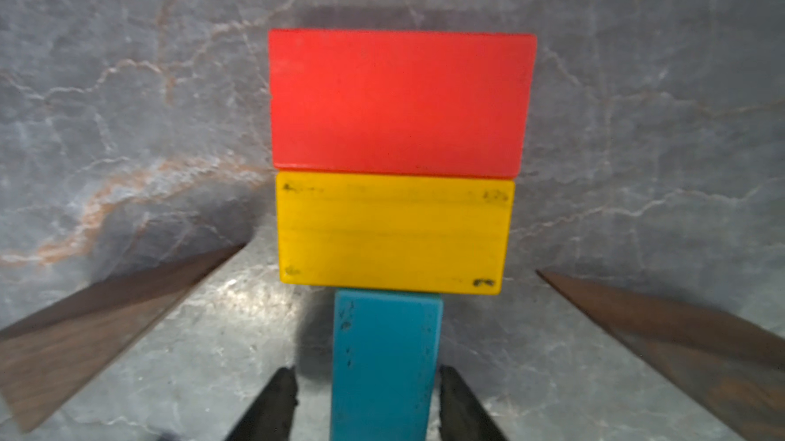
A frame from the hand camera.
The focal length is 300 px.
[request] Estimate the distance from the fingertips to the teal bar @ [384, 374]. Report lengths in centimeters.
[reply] 1.6 cm
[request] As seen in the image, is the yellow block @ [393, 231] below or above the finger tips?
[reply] above
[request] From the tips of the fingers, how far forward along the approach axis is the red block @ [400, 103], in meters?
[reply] 0.012 m
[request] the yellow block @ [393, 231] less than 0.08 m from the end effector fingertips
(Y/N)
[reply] Y
